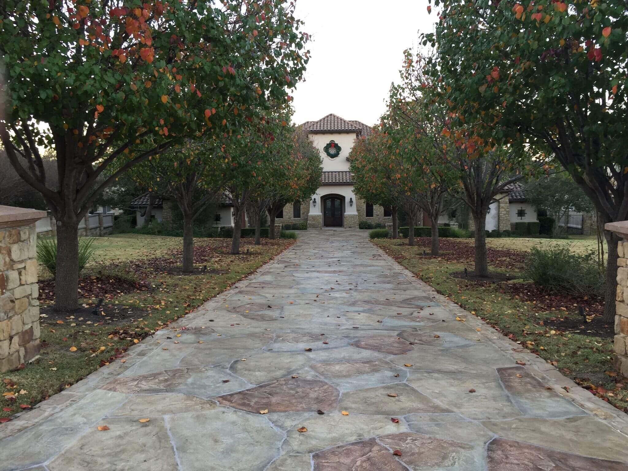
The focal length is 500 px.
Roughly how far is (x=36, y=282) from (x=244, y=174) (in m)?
7.96

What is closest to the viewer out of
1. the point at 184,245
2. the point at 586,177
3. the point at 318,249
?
the point at 586,177

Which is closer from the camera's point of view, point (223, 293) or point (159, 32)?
point (159, 32)

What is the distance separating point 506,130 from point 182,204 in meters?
8.40

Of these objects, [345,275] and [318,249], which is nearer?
[345,275]

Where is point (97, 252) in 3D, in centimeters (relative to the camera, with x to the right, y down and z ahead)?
(-830, 64, 1900)

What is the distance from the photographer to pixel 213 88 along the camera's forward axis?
24.1ft

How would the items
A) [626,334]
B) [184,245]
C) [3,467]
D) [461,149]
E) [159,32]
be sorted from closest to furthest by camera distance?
[3,467]
[626,334]
[159,32]
[461,149]
[184,245]

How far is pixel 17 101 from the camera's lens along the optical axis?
215 inches

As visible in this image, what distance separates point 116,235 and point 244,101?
25.0 meters

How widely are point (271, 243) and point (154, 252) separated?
6.98 metres

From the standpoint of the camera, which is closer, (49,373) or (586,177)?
(49,373)

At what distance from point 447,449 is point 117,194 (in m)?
33.3

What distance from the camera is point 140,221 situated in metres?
36.2

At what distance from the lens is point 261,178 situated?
1491 cm

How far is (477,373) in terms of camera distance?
5164 mm

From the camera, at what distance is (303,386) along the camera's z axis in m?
4.73

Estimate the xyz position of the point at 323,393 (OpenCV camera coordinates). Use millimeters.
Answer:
(86, 1446, 4535)

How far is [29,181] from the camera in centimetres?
724

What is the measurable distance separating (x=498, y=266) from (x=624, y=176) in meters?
8.49

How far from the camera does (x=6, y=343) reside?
16.0 ft

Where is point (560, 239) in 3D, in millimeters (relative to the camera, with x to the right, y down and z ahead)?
(14807, 249, 29828)

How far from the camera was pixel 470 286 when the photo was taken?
11.0 metres
